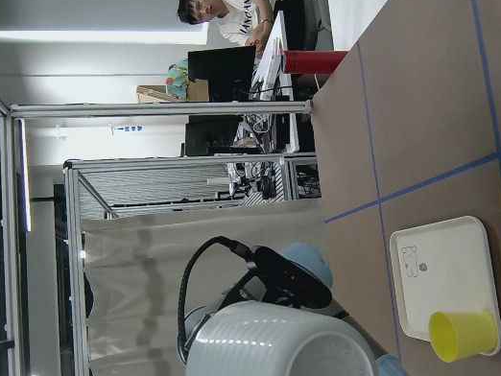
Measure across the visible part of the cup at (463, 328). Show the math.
Physical span ≈ 6.7 cm
Edges: (463, 312), (463, 358)
Span in the image = 358 - 312 = 46 px
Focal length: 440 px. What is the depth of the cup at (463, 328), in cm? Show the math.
Distance from the camera = focal length * physical span / span in the image = 440 * 6.7 / 46 = 64.1 cm
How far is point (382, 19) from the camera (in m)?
0.961
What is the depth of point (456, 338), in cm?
64.6
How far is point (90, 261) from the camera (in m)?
1.842
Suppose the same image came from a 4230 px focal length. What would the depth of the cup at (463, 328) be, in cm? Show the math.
Distance from the camera = focal length * physical span / span in the image = 4230 * 6.7 / 46 = 616.1 cm
